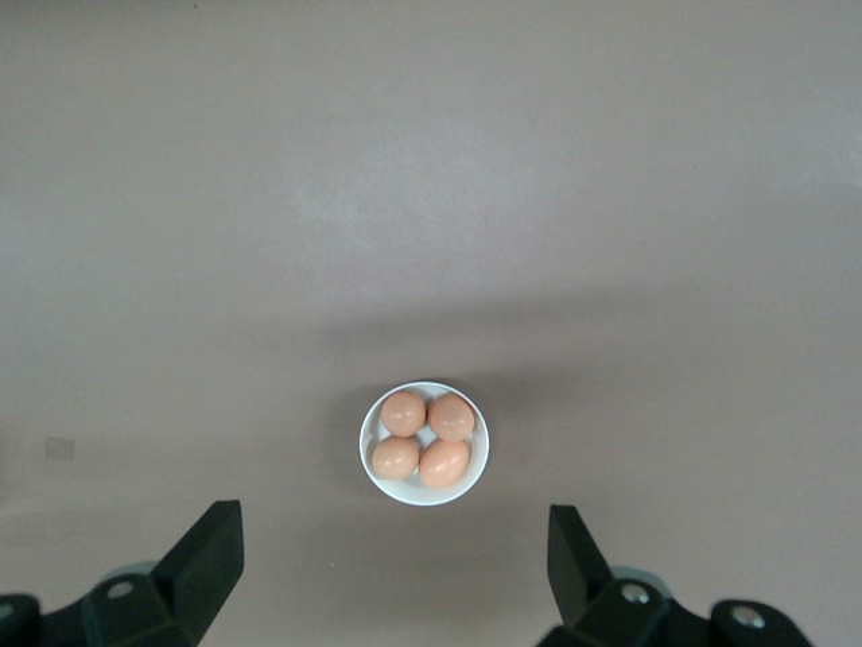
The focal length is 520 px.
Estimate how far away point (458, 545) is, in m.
0.54
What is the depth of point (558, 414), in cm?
52.3
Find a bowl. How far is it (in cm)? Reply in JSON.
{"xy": [408, 491], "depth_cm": 49.9}
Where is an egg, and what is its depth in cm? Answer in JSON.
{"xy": [445, 461], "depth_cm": 48.1}
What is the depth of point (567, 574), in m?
0.13
